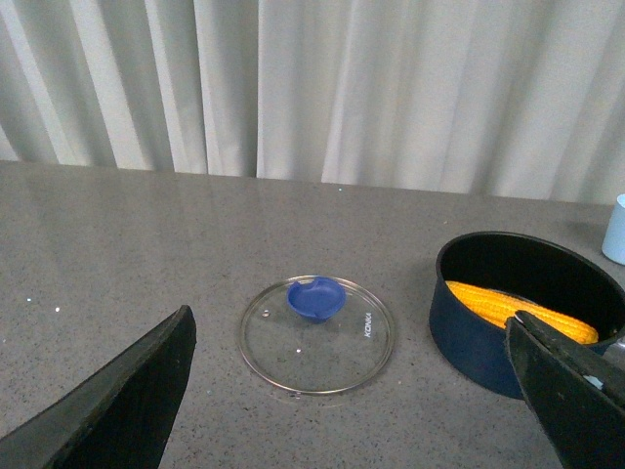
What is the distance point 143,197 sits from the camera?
2.332ft

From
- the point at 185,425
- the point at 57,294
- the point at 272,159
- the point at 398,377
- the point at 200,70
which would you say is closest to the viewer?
the point at 185,425

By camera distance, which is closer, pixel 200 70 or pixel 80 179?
pixel 200 70

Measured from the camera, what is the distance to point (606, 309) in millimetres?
367

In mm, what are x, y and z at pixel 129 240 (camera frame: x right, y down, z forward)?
(-274, 1, 583)

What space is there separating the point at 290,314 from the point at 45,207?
1.704 ft

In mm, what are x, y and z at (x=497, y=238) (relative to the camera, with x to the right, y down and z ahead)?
(212, -2, 443)

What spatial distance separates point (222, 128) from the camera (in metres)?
0.71

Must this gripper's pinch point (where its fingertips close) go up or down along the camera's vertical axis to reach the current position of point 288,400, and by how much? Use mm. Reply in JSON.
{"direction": "down", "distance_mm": 123}

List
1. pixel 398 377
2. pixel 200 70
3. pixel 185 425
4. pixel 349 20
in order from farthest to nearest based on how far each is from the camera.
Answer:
pixel 200 70 → pixel 349 20 → pixel 398 377 → pixel 185 425

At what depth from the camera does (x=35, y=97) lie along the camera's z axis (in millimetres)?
741

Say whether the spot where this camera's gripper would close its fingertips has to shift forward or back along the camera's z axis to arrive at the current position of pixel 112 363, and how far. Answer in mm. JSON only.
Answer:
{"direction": "back", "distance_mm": 26}

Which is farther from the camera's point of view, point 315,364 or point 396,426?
point 315,364

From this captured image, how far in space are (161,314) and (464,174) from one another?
0.56 metres

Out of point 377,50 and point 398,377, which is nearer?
point 398,377

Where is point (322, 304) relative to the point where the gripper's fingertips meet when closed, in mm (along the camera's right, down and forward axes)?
(2, 43, 292)

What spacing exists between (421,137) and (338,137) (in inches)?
5.69

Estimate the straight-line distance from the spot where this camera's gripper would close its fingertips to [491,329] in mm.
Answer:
271

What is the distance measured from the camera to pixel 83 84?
29.57 inches

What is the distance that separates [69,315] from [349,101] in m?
0.52

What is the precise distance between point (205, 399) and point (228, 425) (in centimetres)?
3.6

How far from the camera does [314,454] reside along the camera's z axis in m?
0.31

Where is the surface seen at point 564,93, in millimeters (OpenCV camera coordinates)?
(389, -226, 593)

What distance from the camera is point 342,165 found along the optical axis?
0.73 metres

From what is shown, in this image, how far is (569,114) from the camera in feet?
1.99

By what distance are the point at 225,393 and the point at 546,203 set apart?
0.64m

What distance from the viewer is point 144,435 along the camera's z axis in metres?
0.08
